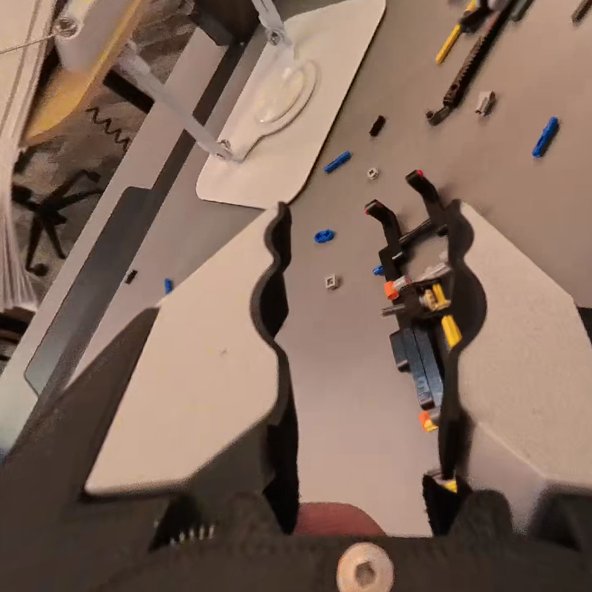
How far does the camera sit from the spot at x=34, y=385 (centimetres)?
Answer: That's 58.1 centimetres.
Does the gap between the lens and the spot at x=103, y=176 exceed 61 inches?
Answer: Yep
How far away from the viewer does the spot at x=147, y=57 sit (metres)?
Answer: Around 3.235 metres.
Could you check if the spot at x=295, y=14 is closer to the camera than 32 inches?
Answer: Yep
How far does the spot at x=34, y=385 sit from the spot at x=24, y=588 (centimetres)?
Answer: Straight line: 58.2 centimetres.
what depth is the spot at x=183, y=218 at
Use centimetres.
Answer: 48.9 centimetres.
